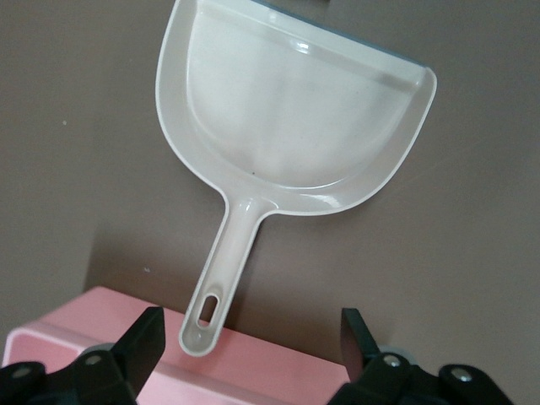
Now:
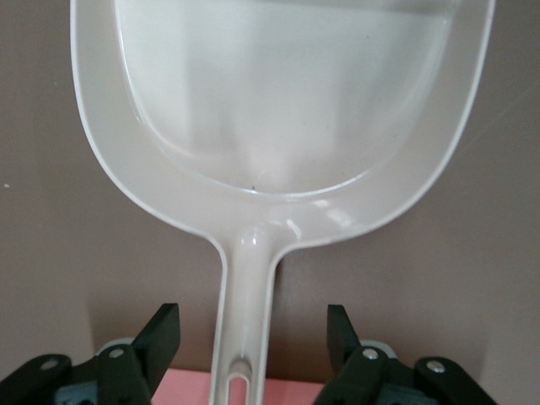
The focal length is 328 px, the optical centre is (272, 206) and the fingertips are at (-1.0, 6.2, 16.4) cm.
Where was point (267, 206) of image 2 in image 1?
[261, 187]
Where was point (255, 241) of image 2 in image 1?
[248, 207]
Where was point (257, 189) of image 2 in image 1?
[256, 175]
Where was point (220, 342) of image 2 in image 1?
[207, 271]
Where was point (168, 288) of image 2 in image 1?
[166, 235]
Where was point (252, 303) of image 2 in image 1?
[236, 248]
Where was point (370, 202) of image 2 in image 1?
[334, 199]
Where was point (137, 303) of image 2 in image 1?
[136, 242]
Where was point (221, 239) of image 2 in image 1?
[228, 195]
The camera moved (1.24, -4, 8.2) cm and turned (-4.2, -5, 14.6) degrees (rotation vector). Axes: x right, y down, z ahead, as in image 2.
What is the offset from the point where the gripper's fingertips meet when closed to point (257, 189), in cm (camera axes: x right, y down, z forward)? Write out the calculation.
Match in image 1: (256, 175)
Lens distortion: small
With the camera's turn undone = (256, 175) rotated by (4.2, 5, -14.6) degrees = (274, 152)
Disparity in y = 152 − 189 = -37 px
Pixels from centre = 152 − 206 = -54 px
Depth = (focal length × move down − pixels from centre × move ahead) / disparity = (328 × (-4) − (-54) × 8.2) / (-37) = (-1312 − (-442.8)) / (-37) = -869.2 / (-37) = 23.5 cm
Right of the camera = (x − centre x) × depth / focal length = (257 − 272) × 23.5 / 328 = -1.1 cm
Down from the camera = (y − centre y) × depth / focal length = (189 − 206) × 23.5 / 328 = -1.2 cm
Offset = (right, down, depth) − fingertips = (-1.1, -1.2, 23.5) − (-1.0, 6.2, 16.4) = (-0.1, -7.4, 7.1) cm
Between the fingers? no
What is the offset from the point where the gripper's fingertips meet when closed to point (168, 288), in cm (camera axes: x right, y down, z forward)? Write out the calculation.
Match in image 1: (166, 235)
Lens distortion: small
With the camera's turn undone = (166, 235) rotated by (4.2, 5, -14.6) degrees = (204, 232)
Disparity in y = 232 − 288 = -56 px
Pixels from centre = 232 − 206 = 26 px
Depth = (focal length × move down − pixels from centre × move ahead) / disparity = (328 × (-4) − 26 × 8.2) / (-56) = (-1312 − 213.2) / (-56) = -1525.2 / (-56) = 27.2 cm
Right of the camera = (x − centre x) × depth / focal length = (168 − 272) × 27.2 / 328 = -8.6 cm
Down from the camera = (y − centre y) × depth / focal length = (288 − 206) × 27.2 / 328 = 6.8 cm
Offset = (right, down, depth) − fingertips = (-8.6, 6.8, 27.2) − (-1.0, 6.2, 16.4) = (-7.6, 0.6, 10.8) cm
Between the fingers? no
